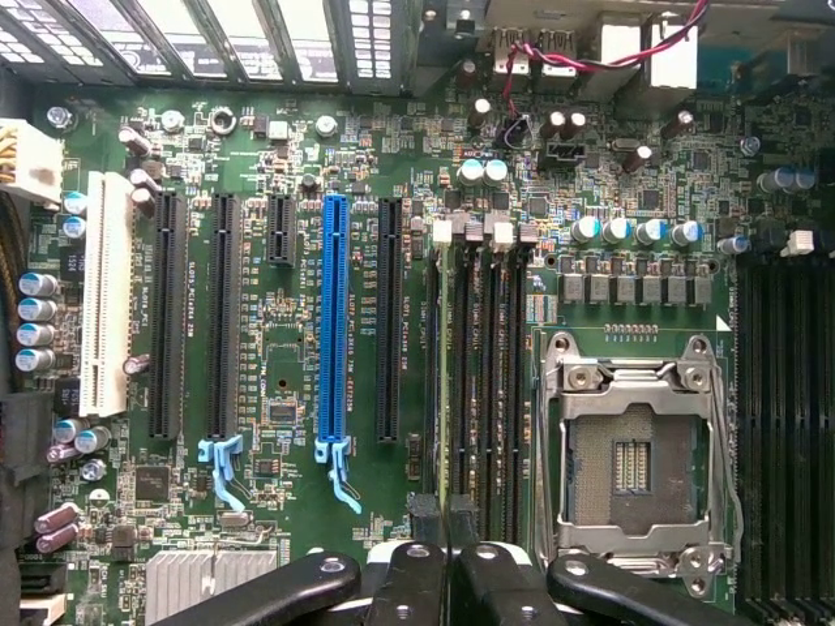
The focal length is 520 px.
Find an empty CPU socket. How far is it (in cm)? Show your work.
Location: (633, 458)
Opposite edges: (631, 358), (644, 556)
Apparent size = √((644 − 631)² + (556 − 358)²) = 198 px
Physical size ≈ 7.6 cm
Distance from the camera = focal length × physical size ÷ apparent size = 520 × 7.6 ÷ 198 = 20.0 cm
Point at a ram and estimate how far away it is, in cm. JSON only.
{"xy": [440, 380], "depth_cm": 19.5}
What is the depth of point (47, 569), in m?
0.184
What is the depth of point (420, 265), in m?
0.200
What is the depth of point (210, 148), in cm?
19.7
